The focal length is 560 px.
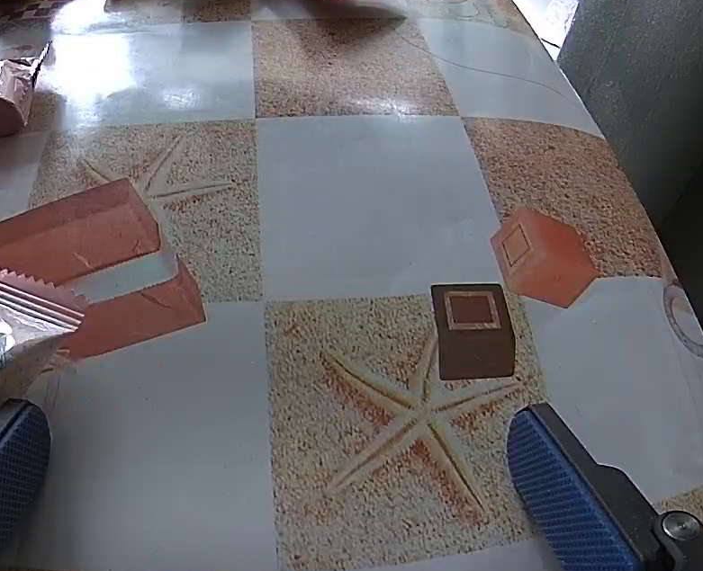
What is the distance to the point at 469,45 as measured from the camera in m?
0.200

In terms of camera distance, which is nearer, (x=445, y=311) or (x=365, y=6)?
(x=445, y=311)

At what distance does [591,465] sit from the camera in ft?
0.302

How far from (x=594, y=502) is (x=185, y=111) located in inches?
5.96

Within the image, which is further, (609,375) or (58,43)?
(58,43)

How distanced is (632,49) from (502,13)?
0.077m

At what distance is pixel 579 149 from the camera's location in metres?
0.175

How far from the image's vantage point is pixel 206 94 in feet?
0.545

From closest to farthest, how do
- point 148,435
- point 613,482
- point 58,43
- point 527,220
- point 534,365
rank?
point 613,482 → point 148,435 → point 534,365 → point 527,220 → point 58,43

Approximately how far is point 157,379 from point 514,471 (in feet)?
0.263

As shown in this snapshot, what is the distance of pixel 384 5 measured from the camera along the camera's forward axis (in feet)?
0.688

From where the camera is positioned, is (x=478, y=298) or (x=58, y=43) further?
(x=58, y=43)

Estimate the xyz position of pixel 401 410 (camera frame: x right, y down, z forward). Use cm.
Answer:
(1.1, 2.7, 11.9)

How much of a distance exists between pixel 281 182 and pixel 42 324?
2.94 inches

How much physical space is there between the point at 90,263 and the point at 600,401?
0.131 m

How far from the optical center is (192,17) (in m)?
0.191

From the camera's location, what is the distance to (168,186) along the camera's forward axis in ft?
0.473

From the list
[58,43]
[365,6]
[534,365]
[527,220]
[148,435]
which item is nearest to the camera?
[148,435]

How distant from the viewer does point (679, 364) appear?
13.4 centimetres

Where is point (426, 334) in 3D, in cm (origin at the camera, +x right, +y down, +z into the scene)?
(1.8, 1.2, 13.0)

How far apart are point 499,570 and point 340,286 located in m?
0.076

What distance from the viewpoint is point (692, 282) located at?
31.2 centimetres

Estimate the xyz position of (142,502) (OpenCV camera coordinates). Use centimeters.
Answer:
(-4.1, 4.5, 10.1)
